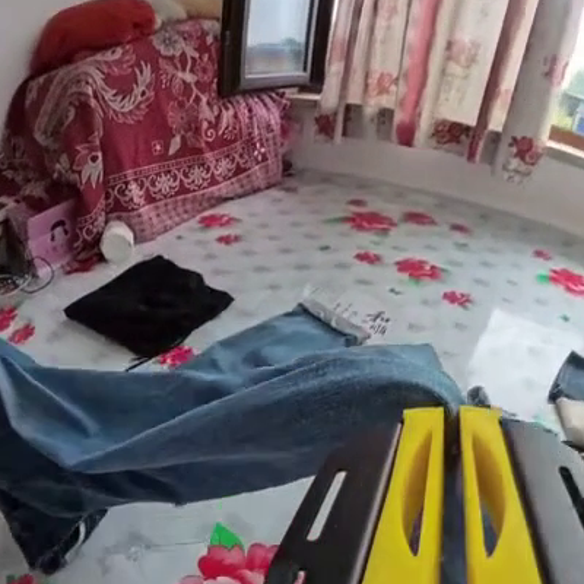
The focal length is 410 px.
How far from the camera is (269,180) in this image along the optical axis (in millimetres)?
1936

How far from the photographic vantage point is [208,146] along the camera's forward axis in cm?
164.8

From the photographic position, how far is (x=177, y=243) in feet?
4.77

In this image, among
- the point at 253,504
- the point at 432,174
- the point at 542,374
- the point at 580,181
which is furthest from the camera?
the point at 432,174

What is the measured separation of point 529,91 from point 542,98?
0.06m

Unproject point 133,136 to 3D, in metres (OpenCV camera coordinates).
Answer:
(-0.548, -0.534, 1.380)

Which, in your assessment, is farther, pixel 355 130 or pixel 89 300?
pixel 355 130

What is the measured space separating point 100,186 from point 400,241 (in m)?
1.01

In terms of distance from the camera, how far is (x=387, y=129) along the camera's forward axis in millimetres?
1771

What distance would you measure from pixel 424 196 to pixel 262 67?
930mm

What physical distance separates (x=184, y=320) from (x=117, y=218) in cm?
67.1

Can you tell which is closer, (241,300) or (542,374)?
(542,374)

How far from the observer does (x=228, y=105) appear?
1.69m

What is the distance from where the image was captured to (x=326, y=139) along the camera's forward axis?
192.2 cm

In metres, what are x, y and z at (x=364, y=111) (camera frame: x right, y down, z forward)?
(0.264, -0.799, 1.776)

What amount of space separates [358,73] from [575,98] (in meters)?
0.94

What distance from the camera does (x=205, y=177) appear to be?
1.67 m

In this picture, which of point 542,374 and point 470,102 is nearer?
point 542,374

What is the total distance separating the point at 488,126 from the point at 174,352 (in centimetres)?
136.1

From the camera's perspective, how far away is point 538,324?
0.98 m

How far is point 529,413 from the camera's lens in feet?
2.27

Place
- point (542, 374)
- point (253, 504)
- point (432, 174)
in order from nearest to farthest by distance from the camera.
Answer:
point (253, 504)
point (542, 374)
point (432, 174)

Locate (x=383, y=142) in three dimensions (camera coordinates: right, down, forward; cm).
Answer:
(36.3, -67.9, 181.5)
